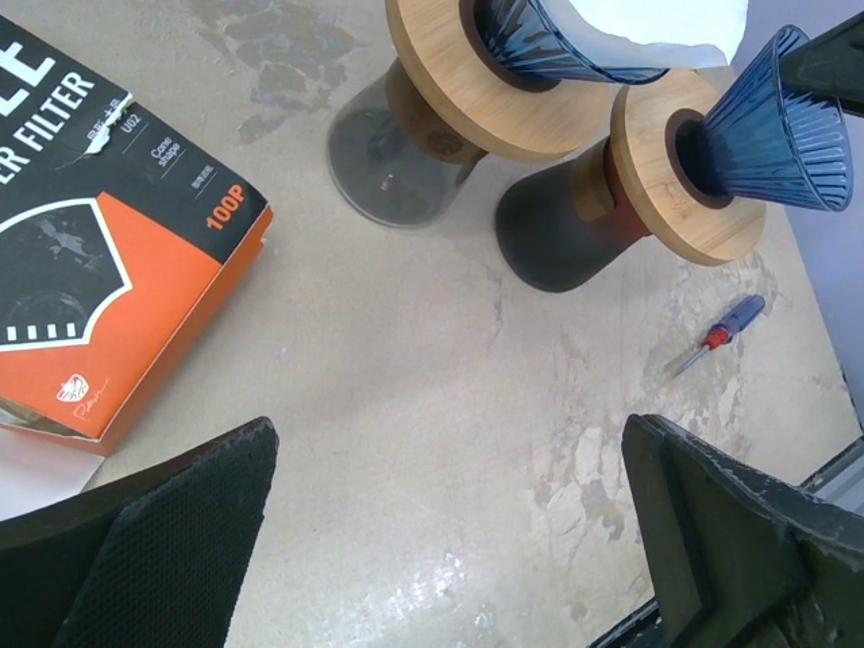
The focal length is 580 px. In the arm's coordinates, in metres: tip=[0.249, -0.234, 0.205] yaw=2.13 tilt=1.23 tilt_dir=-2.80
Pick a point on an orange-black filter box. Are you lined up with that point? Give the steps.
Orange-black filter box: pixel (87, 226)
Going straight down, the gripper lands at: (278, 475)
Error right in the picture: about -0.099 m
Error up in the picture: about 0.088 m
Picture right, in the arm's axes = (cos(yaw), sin(yaw)) = (cos(2.13), sin(2.13)) = (-0.531, 0.848)
Picture up, in the arm's axes = (-sin(yaw), cos(yaw)) = (-0.848, -0.531)
Move = error right * picture right + error up * picture up = -0.099 * (-0.531, 0.848) + 0.088 * (-0.848, -0.531) = (-0.022, -0.131) m
Target = tip + move = (0.249, -0.234) + (-0.022, -0.131) = (0.227, -0.365) m
Distance to move = sqrt((-0.022)^2 + (-0.131)^2) = 0.133 m
Lined up (within 0.02 m)? 0.133 >= 0.02, so no
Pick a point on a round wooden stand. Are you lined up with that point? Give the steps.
Round wooden stand: pixel (527, 124)
Going straight down, the gripper lands at: (278, 475)
Error right in the picture: about 0.056 m
Error up in the picture: about 0.144 m
Picture right, in the arm's axes = (cos(yaw), sin(yaw)) = (cos(2.13), sin(2.13)) = (-0.531, 0.848)
Picture up, in the arm's axes = (-sin(yaw), cos(yaw)) = (-0.848, -0.531)
Move = error right * picture right + error up * picture up = 0.056 * (-0.531, 0.848) + 0.144 * (-0.848, -0.531) = (-0.152, -0.029) m
Target = tip + move = (0.249, -0.234) + (-0.152, -0.029) = (0.097, -0.263) m
Distance to move = sqrt((-0.152)^2 + (-0.029)^2) = 0.155 m
Lined up (within 0.02 m)? 0.155 >= 0.02, so no
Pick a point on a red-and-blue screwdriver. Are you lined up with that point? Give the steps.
Red-and-blue screwdriver: pixel (722, 334)
Going straight down, the gripper lands at: (278, 475)
Error right in the picture: about 0.365 m
Error up in the picture: about 0.138 m
Picture right, in the arm's axes = (cos(yaw), sin(yaw)) = (cos(2.13), sin(2.13)) = (-0.531, 0.848)
Picture up, in the arm's axes = (-sin(yaw), cos(yaw)) = (-0.848, -0.531)
Move = error right * picture right + error up * picture up = 0.365 * (-0.531, 0.848) + 0.138 * (-0.848, -0.531) = (-0.311, 0.236) m
Target = tip + move = (0.249, -0.234) + (-0.311, 0.236) = (-0.062, 0.002) m
Distance to move = sqrt((-0.311)^2 + 0.236^2) = 0.390 m
Lined up (within 0.02 m)? 0.390 >= 0.02, so no
